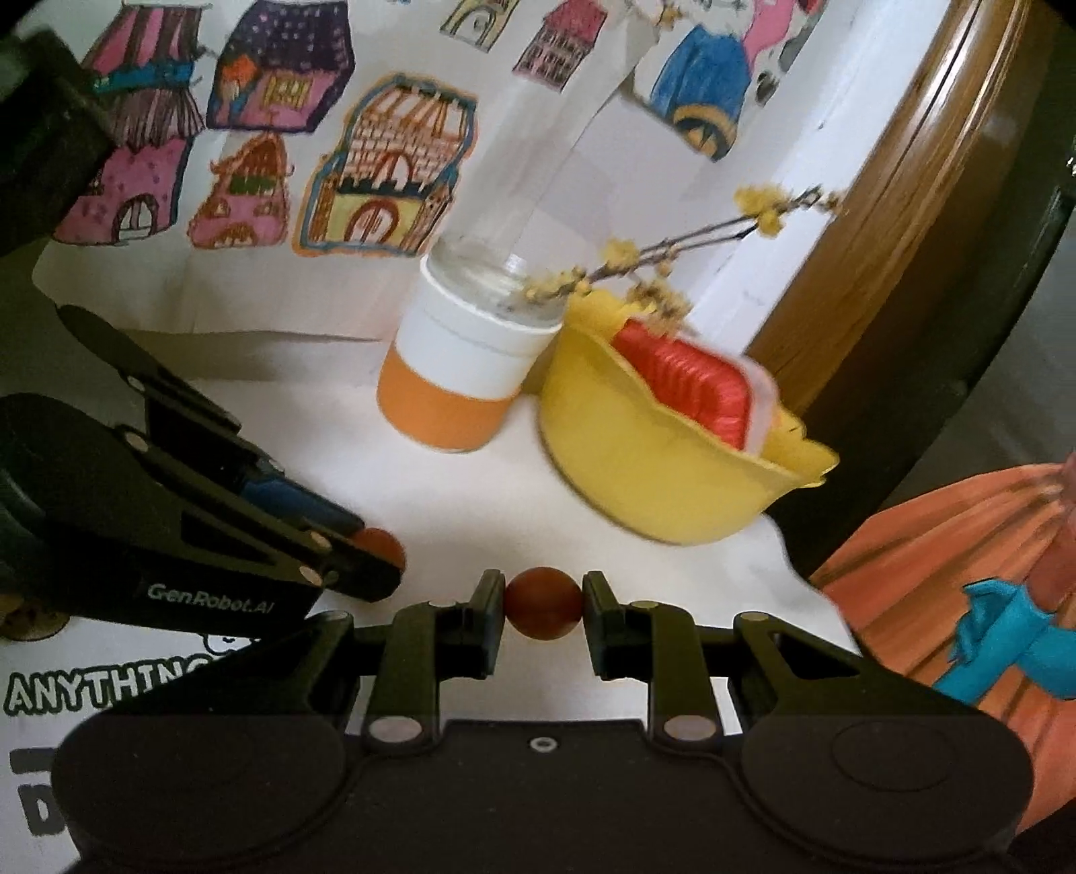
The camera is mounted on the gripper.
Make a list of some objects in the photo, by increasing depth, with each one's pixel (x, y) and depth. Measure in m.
1. yellow flower branch: [762, 209]; 0.218 m
2. white and orange cup: [452, 372]; 0.251 m
3. yellow plastic bowl: [646, 465]; 0.264 m

